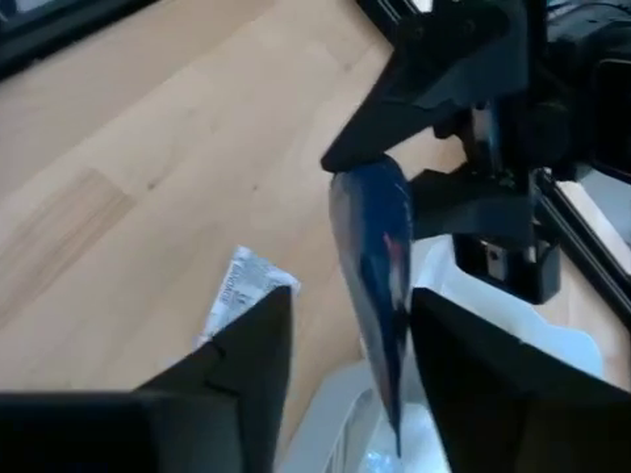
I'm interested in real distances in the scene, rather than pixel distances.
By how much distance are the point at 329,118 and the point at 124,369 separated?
26.8 centimetres

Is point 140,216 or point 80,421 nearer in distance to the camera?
point 80,421

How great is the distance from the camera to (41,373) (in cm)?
20.4

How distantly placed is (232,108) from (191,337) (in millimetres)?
175

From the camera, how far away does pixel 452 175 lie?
0.202m

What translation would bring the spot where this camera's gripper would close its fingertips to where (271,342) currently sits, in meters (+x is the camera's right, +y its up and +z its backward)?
(-0.019, -0.001, 0.033)

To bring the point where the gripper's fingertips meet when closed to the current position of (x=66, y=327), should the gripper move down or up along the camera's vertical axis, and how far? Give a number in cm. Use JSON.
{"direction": "down", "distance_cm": 2.8}

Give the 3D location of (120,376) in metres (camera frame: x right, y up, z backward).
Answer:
(-0.102, -0.074, -0.223)

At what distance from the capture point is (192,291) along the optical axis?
0.857 feet

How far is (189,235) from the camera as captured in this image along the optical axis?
0.272 meters

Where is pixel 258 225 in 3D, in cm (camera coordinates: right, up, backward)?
(-4.1, 0.8, -30.5)

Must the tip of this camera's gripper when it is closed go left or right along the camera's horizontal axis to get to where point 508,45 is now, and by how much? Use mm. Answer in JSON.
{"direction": "right", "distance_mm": 54}

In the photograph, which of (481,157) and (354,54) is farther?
(354,54)

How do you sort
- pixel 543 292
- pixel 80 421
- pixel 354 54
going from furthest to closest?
pixel 354 54
pixel 543 292
pixel 80 421

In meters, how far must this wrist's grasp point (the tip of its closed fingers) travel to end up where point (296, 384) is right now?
0.192

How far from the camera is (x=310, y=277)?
31.8 cm

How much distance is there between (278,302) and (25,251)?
186 mm

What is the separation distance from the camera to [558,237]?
57.9 centimetres

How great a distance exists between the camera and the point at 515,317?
398 millimetres

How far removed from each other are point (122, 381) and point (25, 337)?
5.1 cm

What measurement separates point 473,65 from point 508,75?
0.043 feet

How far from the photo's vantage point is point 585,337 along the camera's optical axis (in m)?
0.380

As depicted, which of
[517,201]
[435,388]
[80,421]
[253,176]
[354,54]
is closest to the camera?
[80,421]

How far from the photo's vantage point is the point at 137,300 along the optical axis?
0.240 metres

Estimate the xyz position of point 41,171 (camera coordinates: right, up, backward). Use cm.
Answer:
(-15.1, 3.6, -23.3)

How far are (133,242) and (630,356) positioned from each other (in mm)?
690

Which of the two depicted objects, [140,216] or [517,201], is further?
[140,216]
